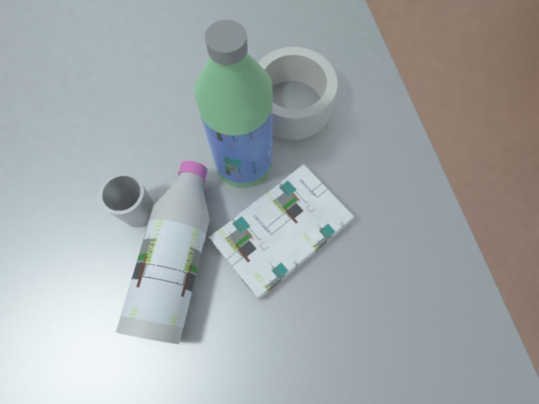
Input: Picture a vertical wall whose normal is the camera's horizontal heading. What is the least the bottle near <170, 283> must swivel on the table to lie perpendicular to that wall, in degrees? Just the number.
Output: 11
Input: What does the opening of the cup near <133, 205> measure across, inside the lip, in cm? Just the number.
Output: 4
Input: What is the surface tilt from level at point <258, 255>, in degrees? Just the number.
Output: 0
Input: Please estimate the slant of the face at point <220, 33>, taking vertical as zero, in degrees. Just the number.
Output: 90
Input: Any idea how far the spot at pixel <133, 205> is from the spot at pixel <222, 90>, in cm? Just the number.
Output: 16
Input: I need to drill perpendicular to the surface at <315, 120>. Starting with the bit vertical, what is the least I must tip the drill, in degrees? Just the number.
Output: 90
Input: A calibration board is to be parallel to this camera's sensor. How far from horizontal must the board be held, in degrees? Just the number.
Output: 21
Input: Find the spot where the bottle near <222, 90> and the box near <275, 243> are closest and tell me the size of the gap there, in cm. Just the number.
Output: 2
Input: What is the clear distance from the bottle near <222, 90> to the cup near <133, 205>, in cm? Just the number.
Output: 8
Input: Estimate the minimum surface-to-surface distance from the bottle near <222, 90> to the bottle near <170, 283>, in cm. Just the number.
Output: 1
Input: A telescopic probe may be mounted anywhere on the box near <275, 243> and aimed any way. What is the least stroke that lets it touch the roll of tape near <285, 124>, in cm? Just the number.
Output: 4
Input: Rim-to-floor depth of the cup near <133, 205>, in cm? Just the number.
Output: 6
